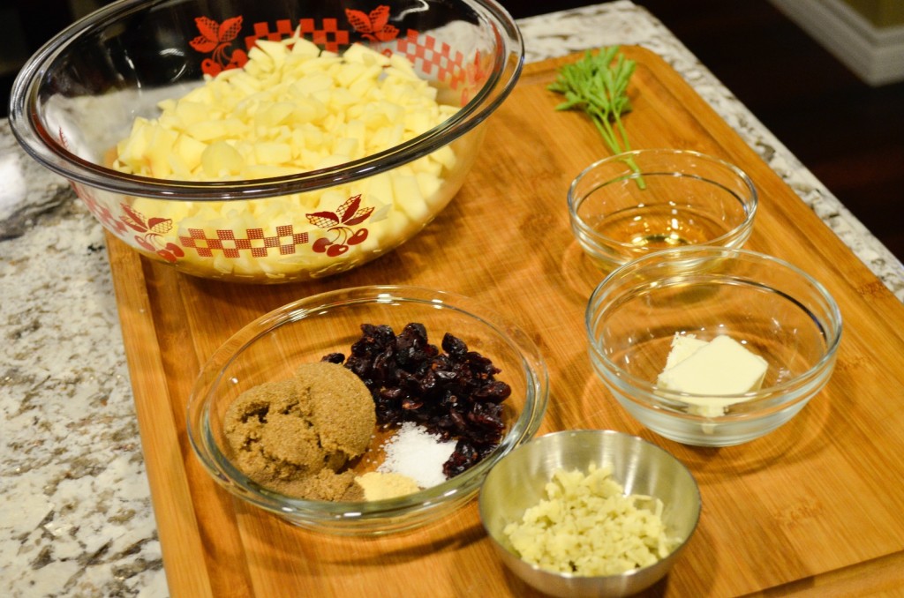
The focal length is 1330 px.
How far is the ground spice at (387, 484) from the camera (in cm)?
55.7
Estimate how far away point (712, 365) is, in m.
0.58
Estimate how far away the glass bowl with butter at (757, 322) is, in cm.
62.0
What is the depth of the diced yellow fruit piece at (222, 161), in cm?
63.7
